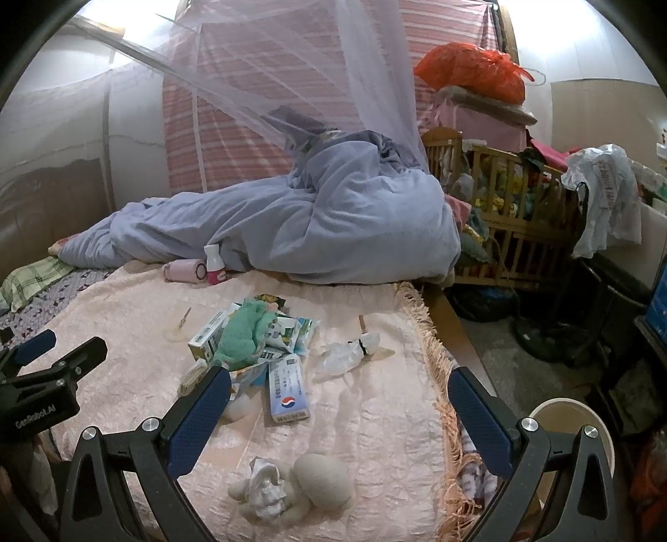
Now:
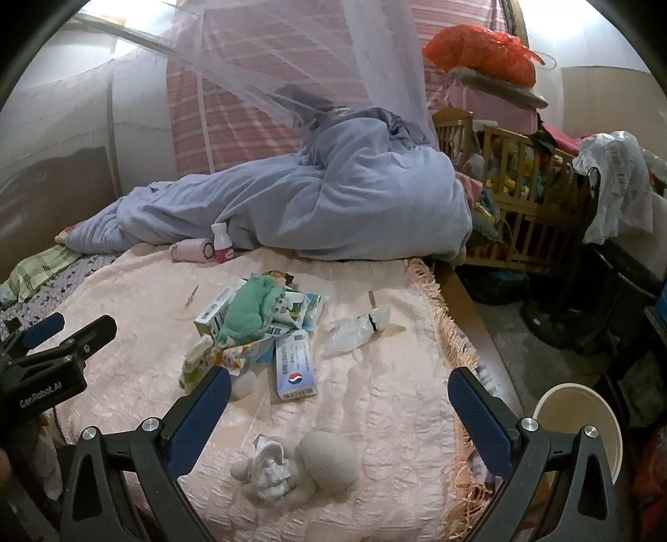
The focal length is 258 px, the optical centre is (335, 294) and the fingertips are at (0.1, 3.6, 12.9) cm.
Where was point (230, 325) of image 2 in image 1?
[224, 350]
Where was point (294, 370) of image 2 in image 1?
[287, 394]
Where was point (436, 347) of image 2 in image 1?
[425, 370]
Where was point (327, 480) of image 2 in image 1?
[321, 499]
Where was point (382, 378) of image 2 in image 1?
[372, 402]
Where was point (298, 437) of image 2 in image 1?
[292, 459]
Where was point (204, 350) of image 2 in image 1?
[198, 374]
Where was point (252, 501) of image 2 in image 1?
[249, 520]
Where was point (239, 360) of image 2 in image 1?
[234, 385]
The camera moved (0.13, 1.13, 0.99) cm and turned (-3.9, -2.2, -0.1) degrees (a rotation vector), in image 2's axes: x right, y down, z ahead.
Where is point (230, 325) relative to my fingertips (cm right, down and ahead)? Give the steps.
Match in image 1: (224, 350)
Lens distortion: small
Without the rotation = (224, 350) rotated by (3.9, 2.2, 0.1) degrees = (237, 331)
Shift in x = 237 - 230 = 7 px, too small to triangulate
Depth ~ 29.6 cm
Right of the camera ~ -12.8 cm
Down from the camera ~ 3.7 cm
From the fingertips = (right, down, depth) - fingertips = (-12.8, 3.7, 29.6) - (0.1, 3.6, 12.9) = (-12.9, 0.1, 16.7) cm
Between the fingers? no
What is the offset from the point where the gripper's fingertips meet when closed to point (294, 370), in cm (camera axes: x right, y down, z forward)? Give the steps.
Match in image 1: (287, 394)
Lens distortion: small
Without the rotation = (287, 394) rotated by (3.9, 2.2, 0.1) degrees = (298, 374)
Shift in x = 298 - 294 = 4 px, too small to triangulate
Depth ~ 30.0 cm
Right of the camera ~ -4.8 cm
Down from the camera ~ 9.1 cm
From the fingertips = (right, down, depth) - fingertips = (-4.8, 9.1, 30.0) - (0.1, 3.6, 12.9) = (-4.9, 5.5, 17.1) cm
Between the fingers? no
